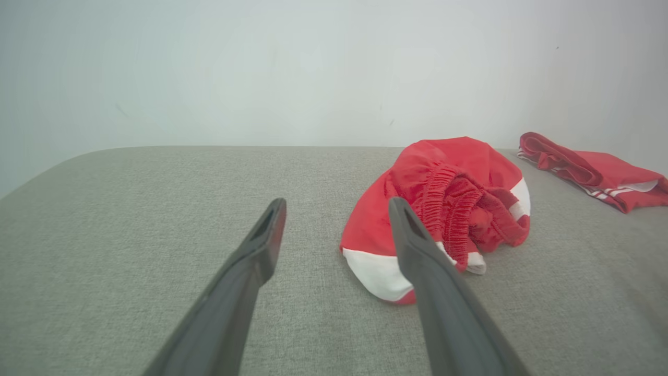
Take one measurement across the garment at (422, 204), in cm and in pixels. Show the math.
Physical size ≈ 12.5 cm
Edge pixels: (392, 166), (478, 274)
Apparent size = √((478 - 392)² + (274 - 166)²) = 138 px
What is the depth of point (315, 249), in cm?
22.7
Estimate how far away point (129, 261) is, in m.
0.20
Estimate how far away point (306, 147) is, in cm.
43.8
